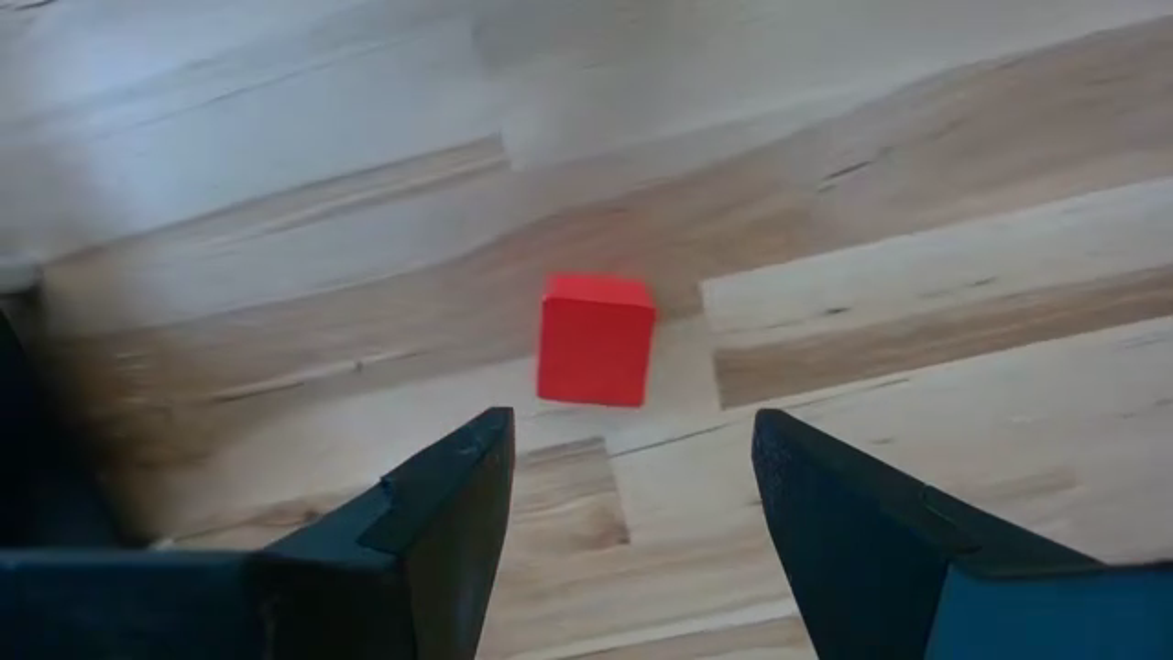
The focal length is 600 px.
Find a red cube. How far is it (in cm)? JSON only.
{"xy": [598, 340], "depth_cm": 15.6}
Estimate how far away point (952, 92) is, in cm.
16.2
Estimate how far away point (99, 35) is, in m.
0.157
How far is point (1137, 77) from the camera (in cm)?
16.1
